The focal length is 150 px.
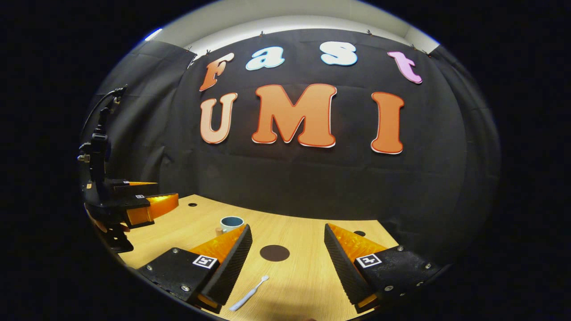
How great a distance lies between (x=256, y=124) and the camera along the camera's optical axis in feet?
1.882

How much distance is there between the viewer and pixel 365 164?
1.545ft

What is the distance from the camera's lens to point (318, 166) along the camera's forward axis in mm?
523

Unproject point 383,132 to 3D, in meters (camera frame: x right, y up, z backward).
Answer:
(0.363, 0.136, -0.433)

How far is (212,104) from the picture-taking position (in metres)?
0.644

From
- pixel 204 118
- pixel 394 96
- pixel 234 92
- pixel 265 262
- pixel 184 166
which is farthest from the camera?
pixel 184 166

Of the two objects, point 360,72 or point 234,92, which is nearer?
point 360,72

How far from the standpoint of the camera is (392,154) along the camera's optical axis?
43.3 cm

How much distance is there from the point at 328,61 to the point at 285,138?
0.463m

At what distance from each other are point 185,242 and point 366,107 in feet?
2.780

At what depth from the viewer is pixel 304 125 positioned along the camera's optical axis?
51.2cm

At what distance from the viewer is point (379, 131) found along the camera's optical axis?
0.439 metres

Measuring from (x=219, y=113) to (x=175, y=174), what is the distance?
570 mm

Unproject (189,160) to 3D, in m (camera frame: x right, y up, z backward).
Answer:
(-0.632, 0.026, -0.772)

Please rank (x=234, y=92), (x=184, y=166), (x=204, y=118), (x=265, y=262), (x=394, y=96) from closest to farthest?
1. (x=265, y=262)
2. (x=394, y=96)
3. (x=234, y=92)
4. (x=204, y=118)
5. (x=184, y=166)

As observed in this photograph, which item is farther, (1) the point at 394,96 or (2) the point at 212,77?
(2) the point at 212,77

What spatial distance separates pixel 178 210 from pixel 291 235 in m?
0.571

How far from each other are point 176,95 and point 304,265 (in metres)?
1.279

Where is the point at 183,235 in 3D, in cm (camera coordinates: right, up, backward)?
(-37.3, -29.0, -34.6)

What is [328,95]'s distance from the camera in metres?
0.473

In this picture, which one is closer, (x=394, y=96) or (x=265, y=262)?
(x=265, y=262)

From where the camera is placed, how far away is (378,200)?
18.56 inches

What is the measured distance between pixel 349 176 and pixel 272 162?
12.15 inches
